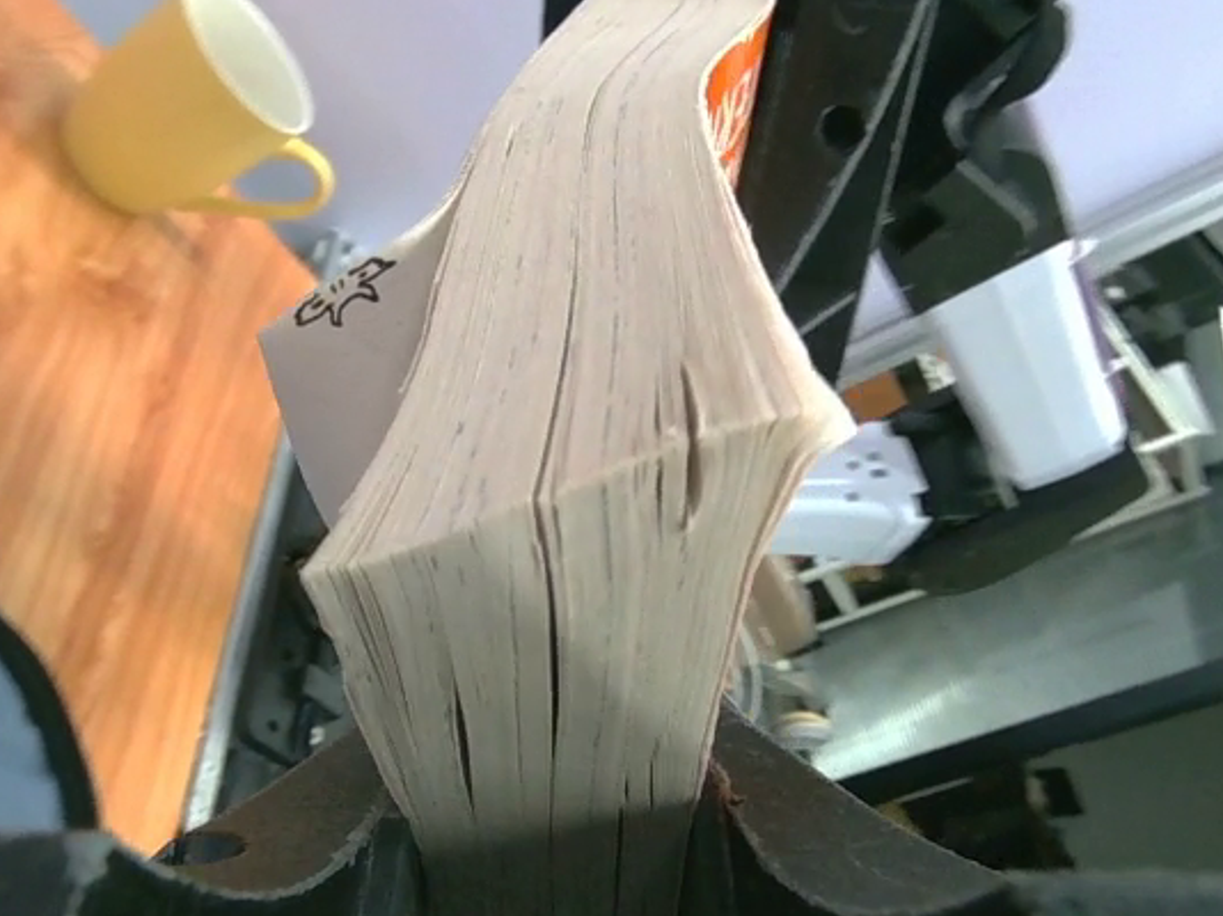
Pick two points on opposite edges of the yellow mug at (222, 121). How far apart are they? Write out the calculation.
True size ≈ 11.8 cm
Edge pixels: (124, 212), (294, 55)
Apparent size = √((294 - 124)² + (212 - 55)²) = 231 px
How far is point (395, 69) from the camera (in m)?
0.617
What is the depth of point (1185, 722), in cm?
386.2
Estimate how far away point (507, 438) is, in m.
0.078
